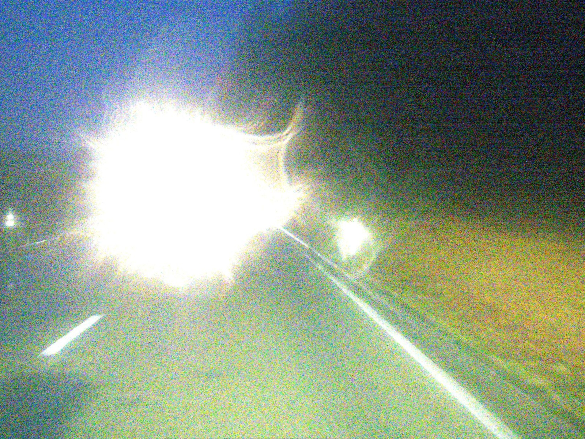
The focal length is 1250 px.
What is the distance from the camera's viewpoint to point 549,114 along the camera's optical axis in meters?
27.5

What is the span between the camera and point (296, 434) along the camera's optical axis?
830 centimetres

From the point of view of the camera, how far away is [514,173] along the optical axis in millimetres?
28281

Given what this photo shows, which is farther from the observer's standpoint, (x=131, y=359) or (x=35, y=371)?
(x=131, y=359)

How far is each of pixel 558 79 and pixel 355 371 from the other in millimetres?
15931

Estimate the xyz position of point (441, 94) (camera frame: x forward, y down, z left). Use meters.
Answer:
(41.01, -4.05, -4.87)

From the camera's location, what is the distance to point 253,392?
9960 mm

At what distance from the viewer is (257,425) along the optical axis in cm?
838

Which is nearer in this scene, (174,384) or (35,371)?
(174,384)

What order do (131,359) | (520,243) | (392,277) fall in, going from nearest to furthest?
(131,359)
(520,243)
(392,277)

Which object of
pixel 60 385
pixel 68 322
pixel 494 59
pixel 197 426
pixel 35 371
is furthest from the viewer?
pixel 494 59

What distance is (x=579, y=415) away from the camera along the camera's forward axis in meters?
8.45

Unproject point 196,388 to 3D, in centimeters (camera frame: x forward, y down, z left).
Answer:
(980, 132, 75)

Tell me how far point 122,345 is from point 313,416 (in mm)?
4492

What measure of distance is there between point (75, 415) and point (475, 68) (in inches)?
1104

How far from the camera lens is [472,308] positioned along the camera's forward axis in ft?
53.1

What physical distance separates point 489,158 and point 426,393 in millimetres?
24524

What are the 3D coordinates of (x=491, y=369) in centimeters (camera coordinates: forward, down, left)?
(1084, 128, -172)

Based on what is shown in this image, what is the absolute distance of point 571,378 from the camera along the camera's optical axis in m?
10.2

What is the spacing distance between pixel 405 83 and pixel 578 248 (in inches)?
1233

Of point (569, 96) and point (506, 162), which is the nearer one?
point (569, 96)

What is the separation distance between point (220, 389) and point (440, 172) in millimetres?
31853

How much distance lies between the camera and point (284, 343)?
1306 cm
